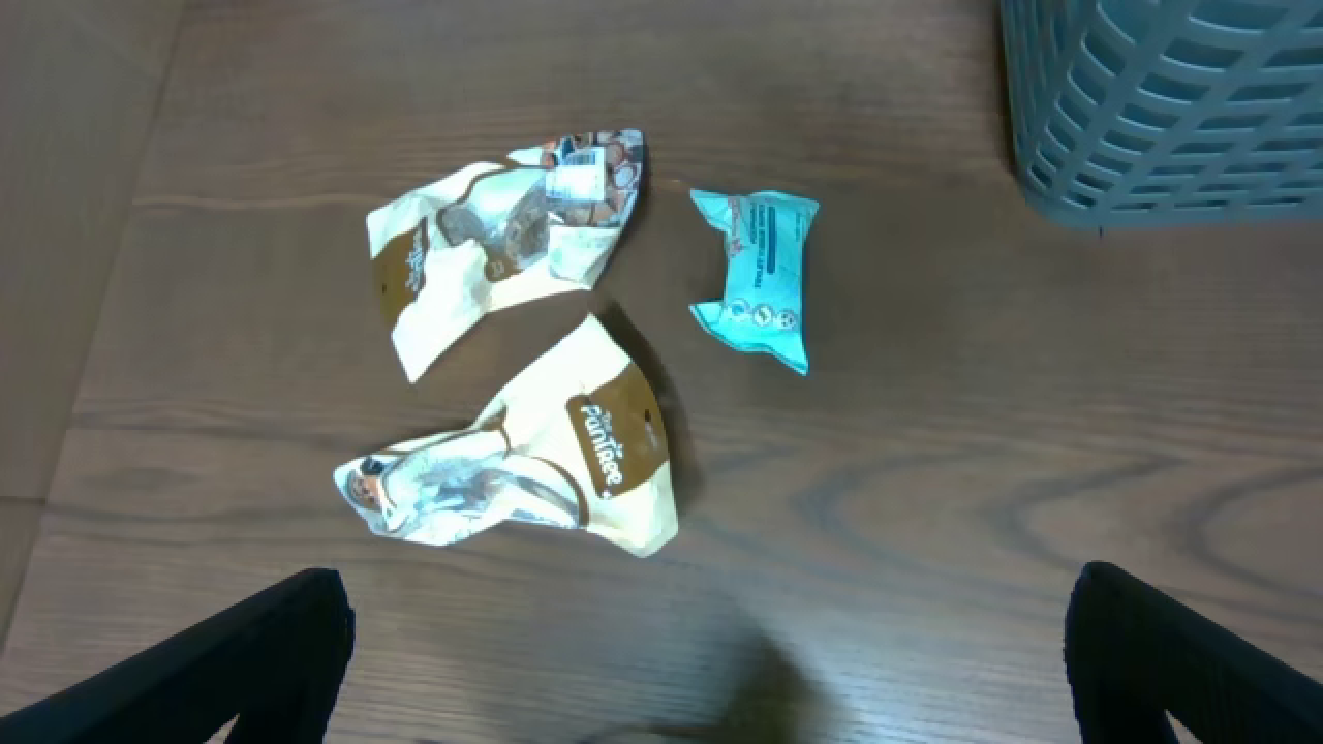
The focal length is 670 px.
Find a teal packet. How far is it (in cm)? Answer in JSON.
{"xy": [755, 319], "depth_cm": 40.5}
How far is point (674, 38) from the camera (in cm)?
51.8
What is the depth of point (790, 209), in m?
0.433
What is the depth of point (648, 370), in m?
0.455
